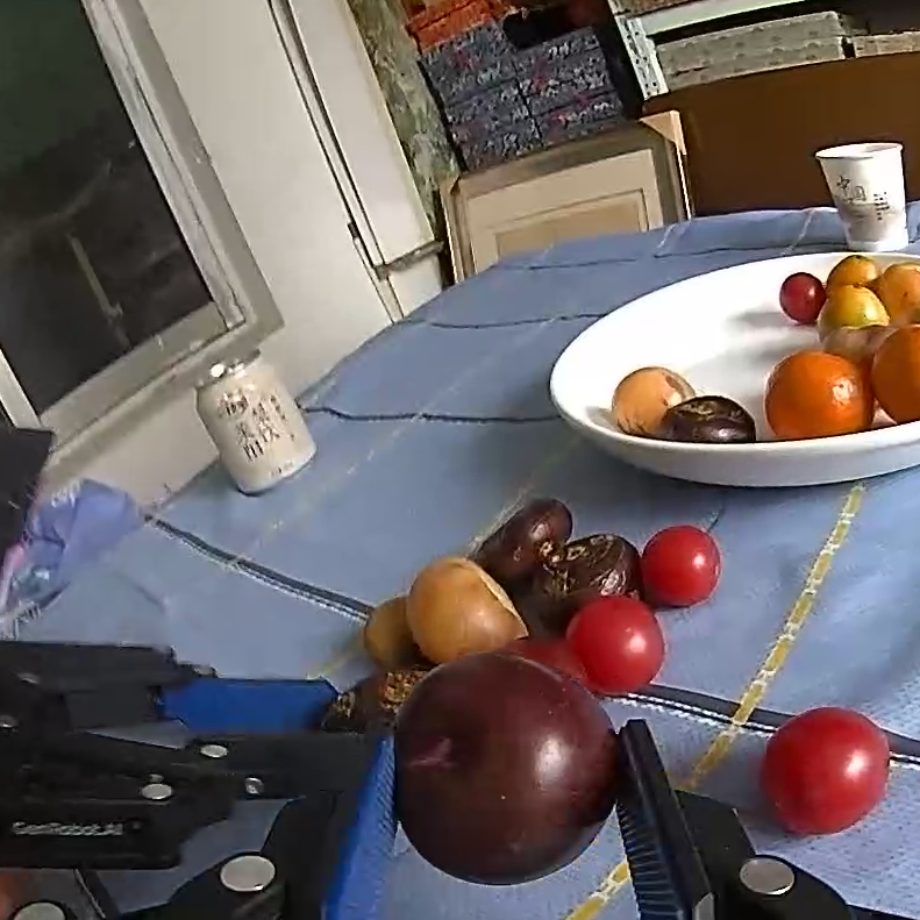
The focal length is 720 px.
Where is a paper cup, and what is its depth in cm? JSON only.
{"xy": [864, 178], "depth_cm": 44.9}
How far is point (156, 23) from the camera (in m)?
1.09
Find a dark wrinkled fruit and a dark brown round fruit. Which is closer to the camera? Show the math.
Dark wrinkled fruit: at (710, 419), depth ~ 27.8 cm
Dark brown round fruit: at (503, 744), depth ~ 10.7 cm
Compare the depths: 10.7 < 27.8
Closer to the camera: dark brown round fruit
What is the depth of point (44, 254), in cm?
114.1
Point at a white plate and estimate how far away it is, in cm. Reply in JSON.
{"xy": [722, 330], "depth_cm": 41.1}
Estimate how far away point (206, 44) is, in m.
1.18
